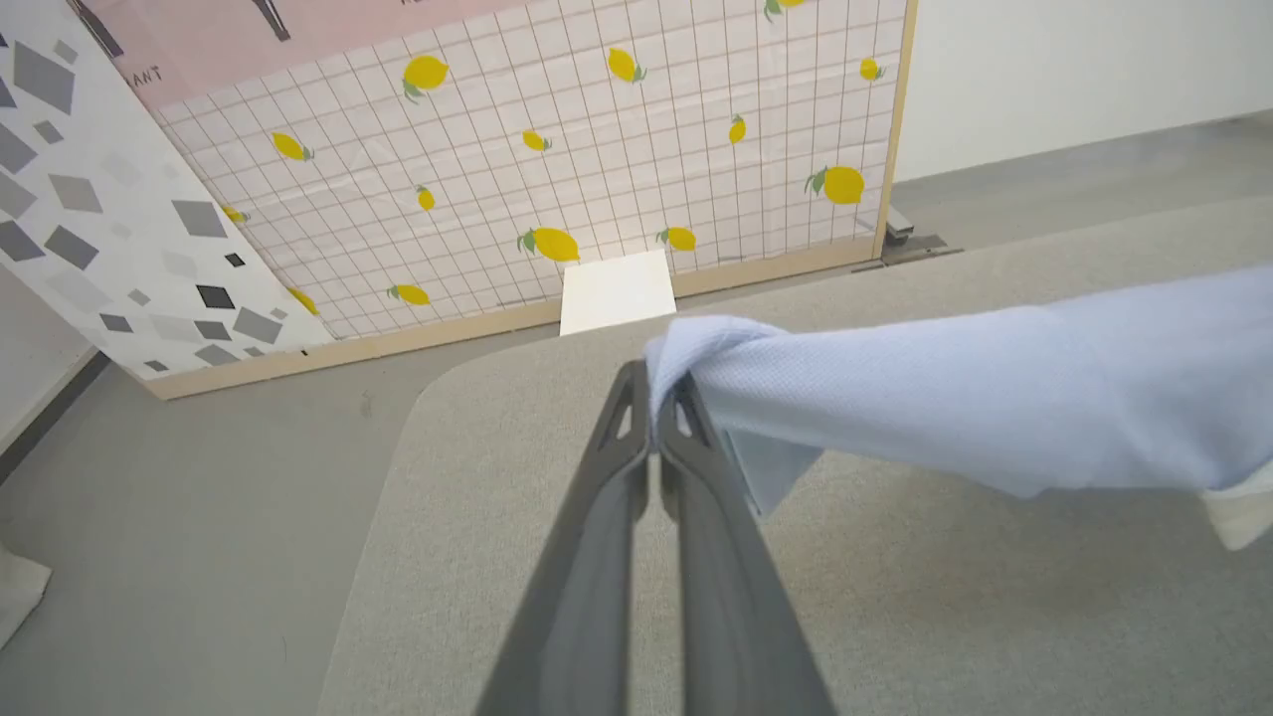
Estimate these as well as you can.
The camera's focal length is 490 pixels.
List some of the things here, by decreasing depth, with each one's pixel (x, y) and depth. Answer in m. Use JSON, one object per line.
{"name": "lemon print panel", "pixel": [679, 238], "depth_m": 1.016}
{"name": "lemon print panel", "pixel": [556, 245], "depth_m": 1.001}
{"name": "lemon print panel", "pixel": [841, 184], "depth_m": 0.964}
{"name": "white box", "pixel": [635, 286], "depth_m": 0.953}
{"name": "lemon print panel", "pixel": [285, 144], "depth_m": 0.819}
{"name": "lemon print panel", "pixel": [620, 63], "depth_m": 0.782}
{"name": "lemon print panel", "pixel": [427, 72], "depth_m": 0.765}

